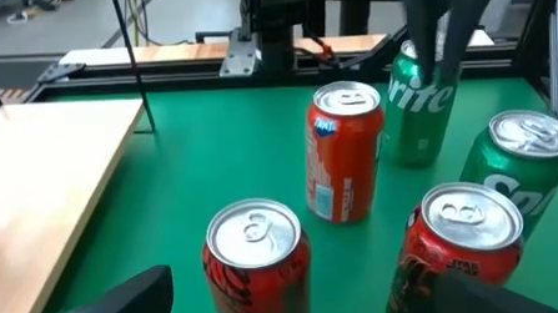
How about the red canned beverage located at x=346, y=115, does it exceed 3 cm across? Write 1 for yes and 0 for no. 1
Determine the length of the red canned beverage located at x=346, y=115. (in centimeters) around 13 cm
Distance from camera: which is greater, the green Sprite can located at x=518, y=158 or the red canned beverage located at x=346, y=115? the red canned beverage
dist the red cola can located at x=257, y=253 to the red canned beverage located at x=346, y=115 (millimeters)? around 152 mm
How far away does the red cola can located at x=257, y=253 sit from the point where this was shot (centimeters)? around 22 cm
